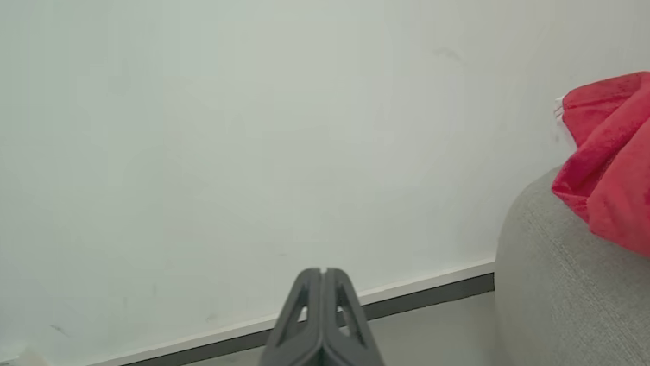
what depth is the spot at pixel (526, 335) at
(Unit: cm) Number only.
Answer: 35
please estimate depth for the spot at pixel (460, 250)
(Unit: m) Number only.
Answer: 0.72
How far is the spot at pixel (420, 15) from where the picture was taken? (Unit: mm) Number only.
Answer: 590
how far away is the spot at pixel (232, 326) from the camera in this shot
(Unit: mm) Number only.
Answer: 821
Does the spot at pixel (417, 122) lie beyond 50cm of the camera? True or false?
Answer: true
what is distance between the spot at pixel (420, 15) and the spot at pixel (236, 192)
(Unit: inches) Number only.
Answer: 15
